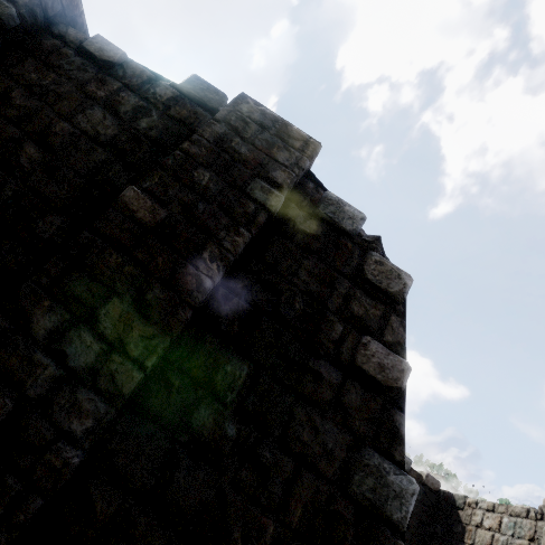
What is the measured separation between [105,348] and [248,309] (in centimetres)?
143

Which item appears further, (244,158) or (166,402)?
(244,158)

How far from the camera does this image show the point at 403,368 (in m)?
3.89

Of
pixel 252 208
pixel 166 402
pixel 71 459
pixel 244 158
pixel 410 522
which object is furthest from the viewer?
pixel 410 522

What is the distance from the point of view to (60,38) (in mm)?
4745

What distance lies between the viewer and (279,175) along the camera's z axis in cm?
411

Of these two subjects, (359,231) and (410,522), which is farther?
(410,522)

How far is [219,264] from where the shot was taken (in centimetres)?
351

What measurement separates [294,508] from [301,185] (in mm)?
3452

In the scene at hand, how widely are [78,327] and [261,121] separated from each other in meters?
3.12

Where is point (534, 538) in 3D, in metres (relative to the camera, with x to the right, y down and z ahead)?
(6.34, 6.40, 9.43)

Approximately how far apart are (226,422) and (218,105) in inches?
157

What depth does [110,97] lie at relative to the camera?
451cm

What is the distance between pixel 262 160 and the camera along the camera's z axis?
414cm

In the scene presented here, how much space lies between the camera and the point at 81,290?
312 cm

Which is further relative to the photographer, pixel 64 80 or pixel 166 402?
pixel 64 80

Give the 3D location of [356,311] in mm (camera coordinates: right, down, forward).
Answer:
(946, 427, 4099)

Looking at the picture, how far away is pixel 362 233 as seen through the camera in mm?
4547

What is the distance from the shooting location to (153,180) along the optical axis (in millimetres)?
3708

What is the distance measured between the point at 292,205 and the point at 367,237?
1.02 m

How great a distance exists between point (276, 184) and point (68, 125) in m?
2.68

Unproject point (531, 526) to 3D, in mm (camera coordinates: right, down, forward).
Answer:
(6434, 6271, 9669)

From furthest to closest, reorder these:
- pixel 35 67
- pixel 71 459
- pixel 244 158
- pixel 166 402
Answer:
pixel 35 67
pixel 244 158
pixel 166 402
pixel 71 459
